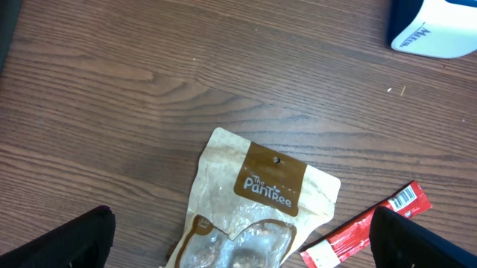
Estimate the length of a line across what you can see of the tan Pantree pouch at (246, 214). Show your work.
Physical span: about 13.6 cm
Opposite edges: (189, 196), (308, 234)
Apparent span = sqrt((308 - 189)^2 + (234 - 196)^2) = 125 px
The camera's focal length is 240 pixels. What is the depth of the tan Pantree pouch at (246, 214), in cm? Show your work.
Depth = focal length * physical span / apparent span = 240 * 13.6 / 125 = 26.1 cm
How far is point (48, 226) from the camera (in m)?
0.267
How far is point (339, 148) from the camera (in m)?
0.284
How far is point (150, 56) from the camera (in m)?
0.285
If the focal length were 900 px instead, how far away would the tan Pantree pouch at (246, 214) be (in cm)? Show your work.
Depth = focal length * physical span / apparent span = 900 * 13.6 / 125 = 97.9 cm
